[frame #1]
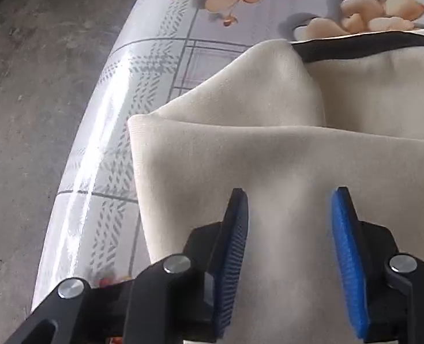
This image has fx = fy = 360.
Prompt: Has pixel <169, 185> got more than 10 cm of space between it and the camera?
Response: Yep

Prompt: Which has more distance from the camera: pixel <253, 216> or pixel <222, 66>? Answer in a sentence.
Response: My answer is pixel <222, 66>.

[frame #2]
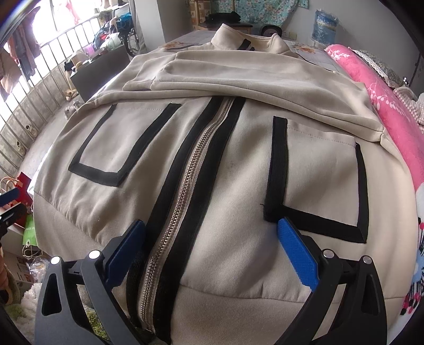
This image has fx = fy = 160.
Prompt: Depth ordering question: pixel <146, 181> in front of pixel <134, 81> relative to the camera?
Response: Yep

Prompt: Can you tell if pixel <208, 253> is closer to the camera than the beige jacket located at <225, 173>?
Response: Yep

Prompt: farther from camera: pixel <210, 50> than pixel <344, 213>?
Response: Yep

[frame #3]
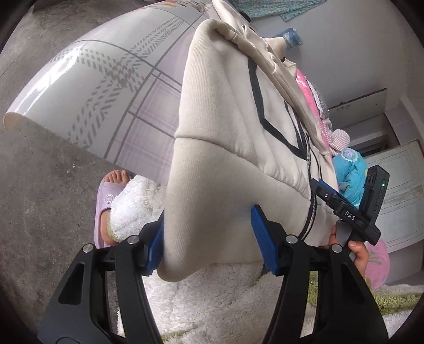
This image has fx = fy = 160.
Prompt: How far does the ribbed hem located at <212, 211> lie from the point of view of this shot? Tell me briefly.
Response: 8.9 cm from the camera.

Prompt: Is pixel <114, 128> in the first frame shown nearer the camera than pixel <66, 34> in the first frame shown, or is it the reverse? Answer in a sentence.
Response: Pixel <114, 128> in the first frame shown is the nearer one.

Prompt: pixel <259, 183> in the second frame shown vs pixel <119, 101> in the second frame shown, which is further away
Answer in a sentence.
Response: I'd go with pixel <119, 101> in the second frame shown.

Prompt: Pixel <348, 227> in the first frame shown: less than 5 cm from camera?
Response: Nope

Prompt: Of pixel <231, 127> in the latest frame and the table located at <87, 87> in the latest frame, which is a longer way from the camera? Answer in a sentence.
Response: My answer is pixel <231, 127> in the latest frame.

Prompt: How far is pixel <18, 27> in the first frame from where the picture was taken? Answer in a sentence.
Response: I'd say 93.0 cm.

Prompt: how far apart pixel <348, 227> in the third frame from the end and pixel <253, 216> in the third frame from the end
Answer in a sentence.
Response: It comes to 5.0 cm.

